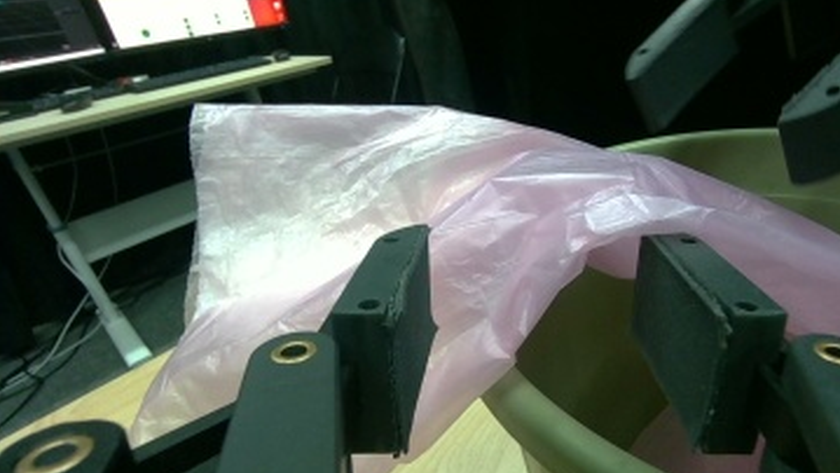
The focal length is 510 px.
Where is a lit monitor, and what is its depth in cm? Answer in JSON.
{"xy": [162, 8], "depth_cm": 165.3}
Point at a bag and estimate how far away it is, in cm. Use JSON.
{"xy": [349, 179], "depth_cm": 17.9}
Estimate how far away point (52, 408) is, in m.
1.44
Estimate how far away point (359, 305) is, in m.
0.08
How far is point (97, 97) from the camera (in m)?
1.47
